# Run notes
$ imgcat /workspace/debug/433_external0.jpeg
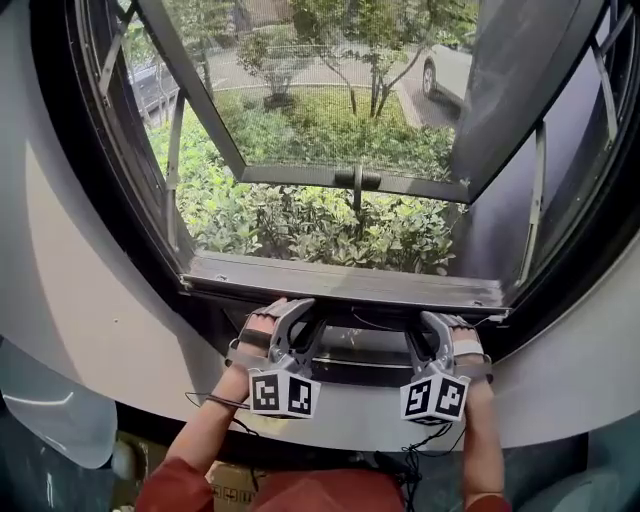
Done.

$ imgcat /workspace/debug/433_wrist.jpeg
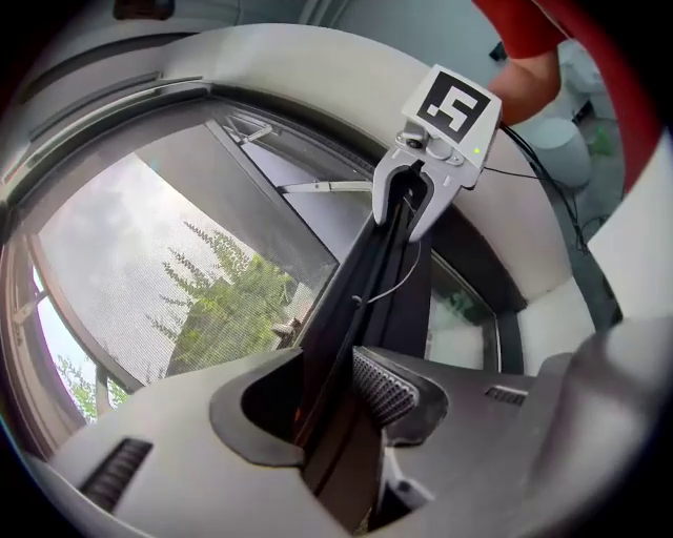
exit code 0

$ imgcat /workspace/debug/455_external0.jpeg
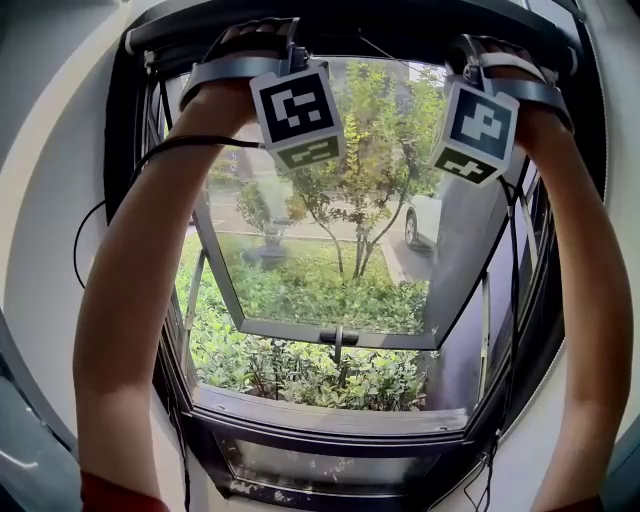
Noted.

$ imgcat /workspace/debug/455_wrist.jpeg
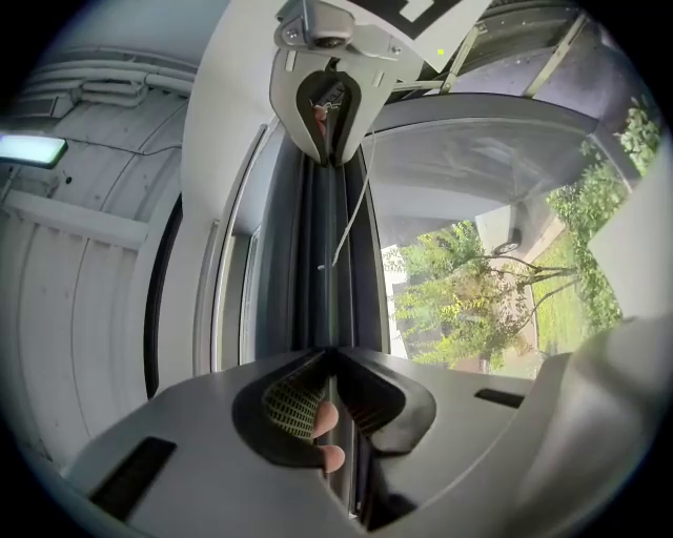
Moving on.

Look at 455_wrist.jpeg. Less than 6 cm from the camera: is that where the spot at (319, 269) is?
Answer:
no
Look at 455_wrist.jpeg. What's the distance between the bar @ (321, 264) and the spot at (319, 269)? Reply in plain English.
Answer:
Straight-line distance, the bar @ (321, 264) to the spot at (319, 269): 0.5 cm.
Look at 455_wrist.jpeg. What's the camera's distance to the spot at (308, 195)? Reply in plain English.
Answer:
From the lens, the spot at (308, 195) is about 14.9 cm away.
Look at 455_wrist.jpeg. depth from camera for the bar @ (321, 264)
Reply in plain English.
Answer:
The picture puts the bar @ (321, 264) at a depth of 12.8 cm.
